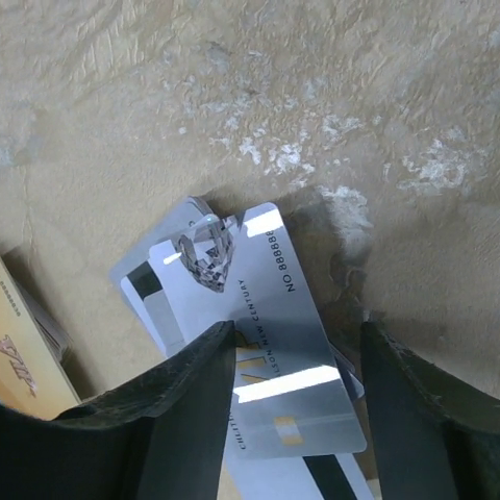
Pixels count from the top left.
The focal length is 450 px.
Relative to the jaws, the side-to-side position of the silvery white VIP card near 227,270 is 2 centimeters to the left.
